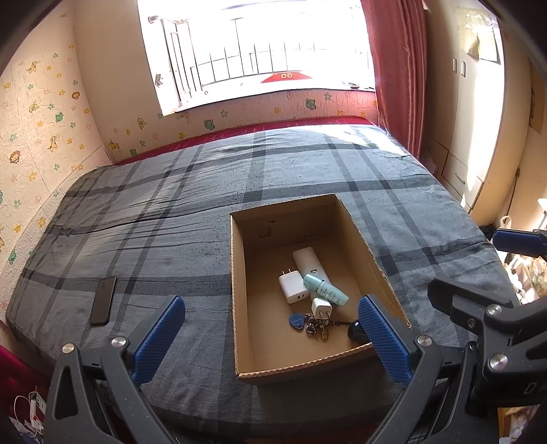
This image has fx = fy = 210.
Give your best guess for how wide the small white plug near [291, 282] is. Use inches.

About 1.6 inches

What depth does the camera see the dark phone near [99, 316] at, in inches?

About 14.7 inches

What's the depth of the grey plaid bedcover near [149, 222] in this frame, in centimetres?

About 63.0 centimetres

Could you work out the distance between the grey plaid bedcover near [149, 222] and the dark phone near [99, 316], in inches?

About 14.1 inches

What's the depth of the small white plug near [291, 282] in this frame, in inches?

About 14.8 inches

